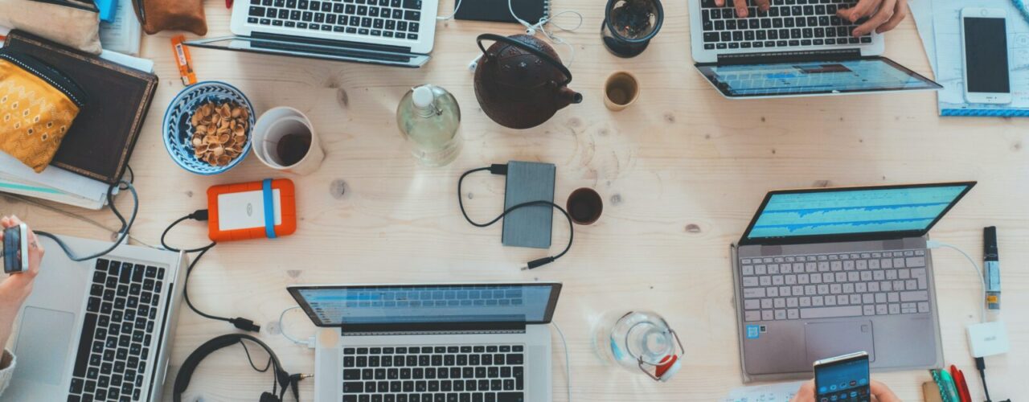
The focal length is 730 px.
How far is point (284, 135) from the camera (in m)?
1.09
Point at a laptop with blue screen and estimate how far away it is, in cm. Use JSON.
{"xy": [841, 279], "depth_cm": 108.1}
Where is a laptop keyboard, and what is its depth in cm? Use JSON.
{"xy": [834, 285], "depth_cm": 108.0}
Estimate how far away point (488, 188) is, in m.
1.11
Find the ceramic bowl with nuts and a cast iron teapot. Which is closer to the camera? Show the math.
Ceramic bowl with nuts: at (208, 128), depth ≈ 106.5 cm
Cast iron teapot: at (522, 81), depth ≈ 94.9 cm
Comparison: 94.9 < 106.5
Closer to the camera: cast iron teapot
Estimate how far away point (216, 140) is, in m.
1.06
